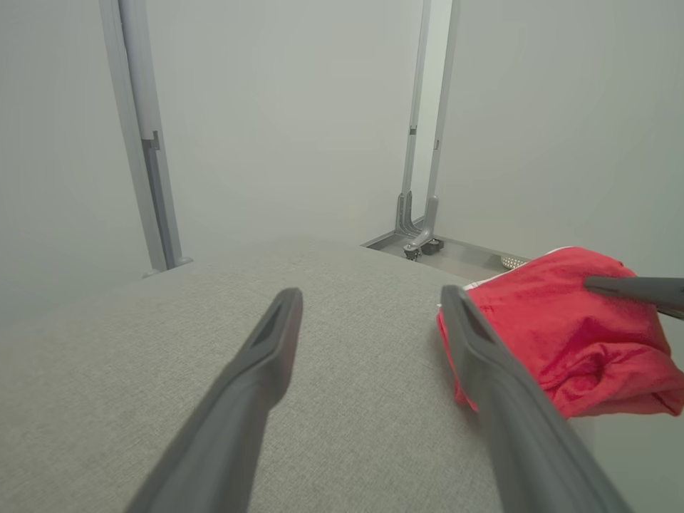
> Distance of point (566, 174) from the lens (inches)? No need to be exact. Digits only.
41
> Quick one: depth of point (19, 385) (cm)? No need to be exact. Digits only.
26
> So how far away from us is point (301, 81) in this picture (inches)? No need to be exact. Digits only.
36
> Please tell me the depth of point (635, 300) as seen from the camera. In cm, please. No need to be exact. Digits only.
22
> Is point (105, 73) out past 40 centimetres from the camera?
Yes.
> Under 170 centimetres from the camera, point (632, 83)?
Yes.
